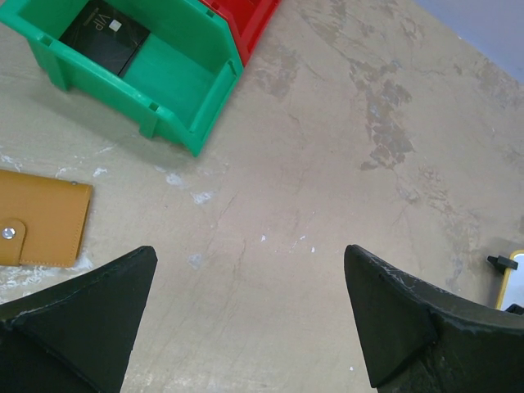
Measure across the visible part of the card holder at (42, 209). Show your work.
Actual size ≈ 7.8 cm
Edges: (32, 265), (46, 177)
Apparent size = sqrt((46 - 32)^2 + (265 - 177)^2) = 89 px
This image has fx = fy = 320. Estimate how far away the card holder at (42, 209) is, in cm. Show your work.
Depth = focal length * actual size / apparent size = 320 * 7.8 / 89 = 28.0 cm
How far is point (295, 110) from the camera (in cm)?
42.3
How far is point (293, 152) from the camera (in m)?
0.414
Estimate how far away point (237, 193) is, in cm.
37.6
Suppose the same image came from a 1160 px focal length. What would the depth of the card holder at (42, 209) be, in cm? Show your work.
Depth = focal length * actual size / apparent size = 1160 * 7.8 / 89 = 101.7 cm
